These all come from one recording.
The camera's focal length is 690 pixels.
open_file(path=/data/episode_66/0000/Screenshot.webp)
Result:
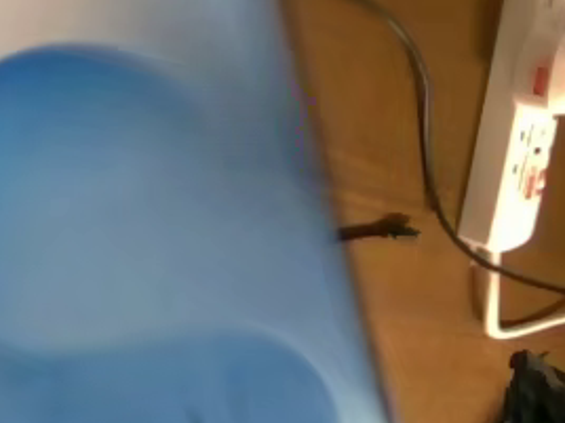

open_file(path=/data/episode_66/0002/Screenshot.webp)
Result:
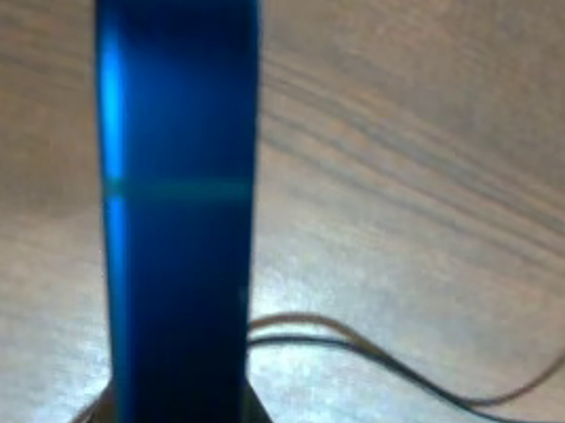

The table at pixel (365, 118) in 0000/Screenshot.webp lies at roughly 41 cm from the camera.
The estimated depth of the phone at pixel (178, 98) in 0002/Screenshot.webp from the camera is 5 cm.
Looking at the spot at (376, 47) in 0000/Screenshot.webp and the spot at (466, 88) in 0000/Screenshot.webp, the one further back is the spot at (466, 88) in 0000/Screenshot.webp.
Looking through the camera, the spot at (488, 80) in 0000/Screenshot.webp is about 47 cm away.
